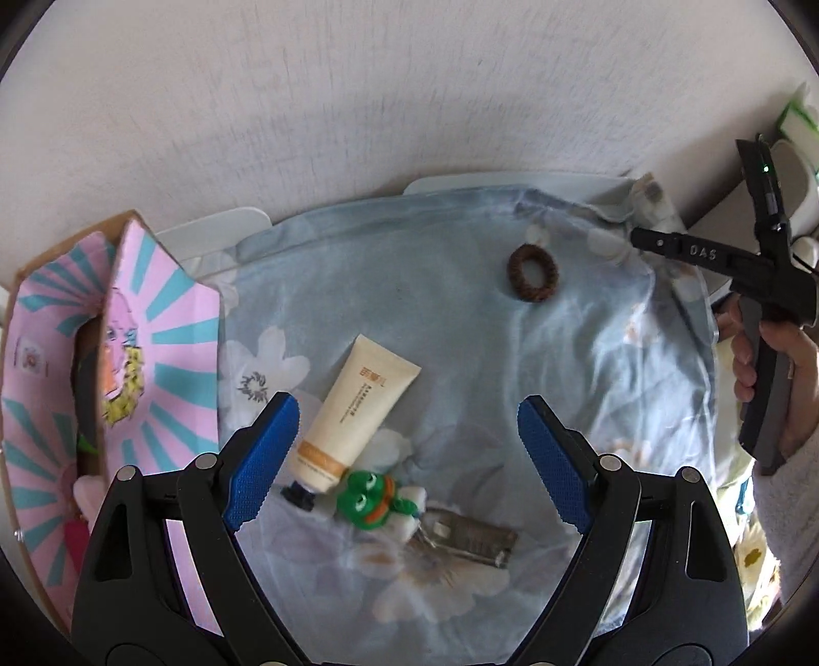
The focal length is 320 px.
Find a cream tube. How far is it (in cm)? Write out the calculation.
Location: (373, 378)
Edges: (322, 405), (373, 434)
Apparent size = √((373 - 322)² + (434 - 405)²) = 59 px
Real size ≈ 3.7 cm
Distance from the camera = focal length · real size / apparent size = 320 · 3.7 / 59 = 20.1 cm
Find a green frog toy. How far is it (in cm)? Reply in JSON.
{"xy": [373, 502], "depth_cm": 16.3}
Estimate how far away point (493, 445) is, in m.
0.20
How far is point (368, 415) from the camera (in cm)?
19.5
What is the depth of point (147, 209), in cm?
13.2
